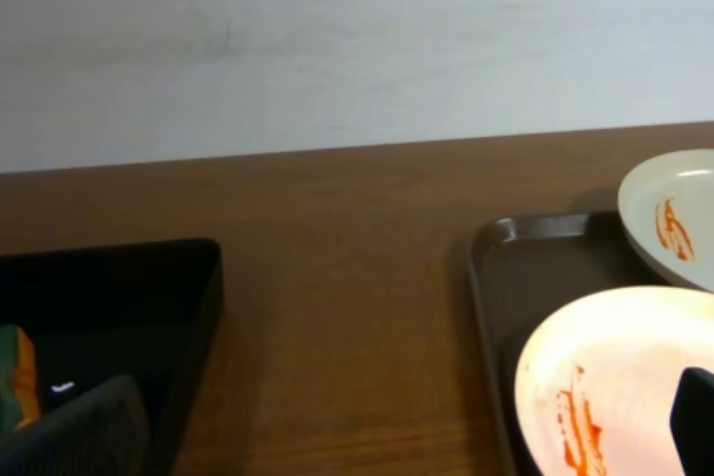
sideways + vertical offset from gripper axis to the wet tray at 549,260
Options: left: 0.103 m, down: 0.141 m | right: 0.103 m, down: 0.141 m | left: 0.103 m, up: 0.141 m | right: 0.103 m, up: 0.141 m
right: 0.103 m, down: 0.141 m
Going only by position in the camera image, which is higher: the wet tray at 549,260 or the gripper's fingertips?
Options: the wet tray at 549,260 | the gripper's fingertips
the wet tray at 549,260
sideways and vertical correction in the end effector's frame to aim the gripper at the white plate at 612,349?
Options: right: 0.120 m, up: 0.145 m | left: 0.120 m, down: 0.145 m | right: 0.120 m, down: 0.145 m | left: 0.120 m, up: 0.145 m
right: 0.120 m, down: 0.145 m
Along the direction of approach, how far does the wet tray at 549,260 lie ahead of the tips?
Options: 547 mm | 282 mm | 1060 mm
282 mm
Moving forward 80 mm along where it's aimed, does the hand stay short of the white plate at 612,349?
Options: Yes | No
Yes
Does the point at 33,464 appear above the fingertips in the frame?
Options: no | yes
no
